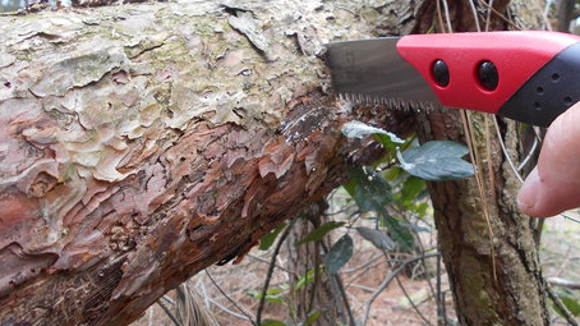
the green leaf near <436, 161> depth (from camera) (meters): 0.290
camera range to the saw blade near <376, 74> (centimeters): 30.4
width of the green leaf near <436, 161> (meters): 0.017
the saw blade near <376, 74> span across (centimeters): 3.3
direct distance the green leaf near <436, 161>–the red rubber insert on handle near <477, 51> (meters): 0.055
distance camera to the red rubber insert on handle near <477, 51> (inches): 10.2
